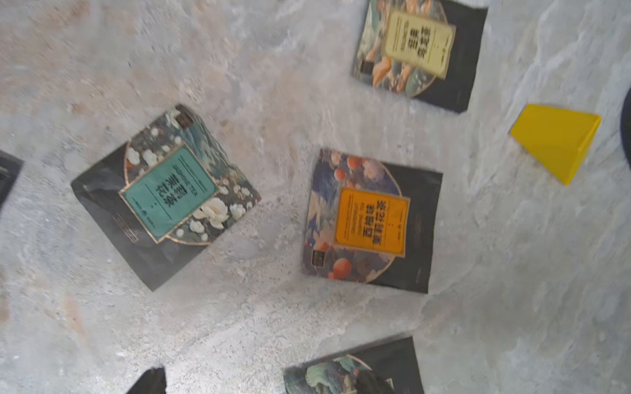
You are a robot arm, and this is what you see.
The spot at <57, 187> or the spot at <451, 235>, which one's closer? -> spot at <57, 187>
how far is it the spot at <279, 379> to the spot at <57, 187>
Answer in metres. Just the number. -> 0.180
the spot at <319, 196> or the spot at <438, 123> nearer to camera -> spot at <319, 196>
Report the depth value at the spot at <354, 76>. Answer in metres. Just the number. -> 0.239
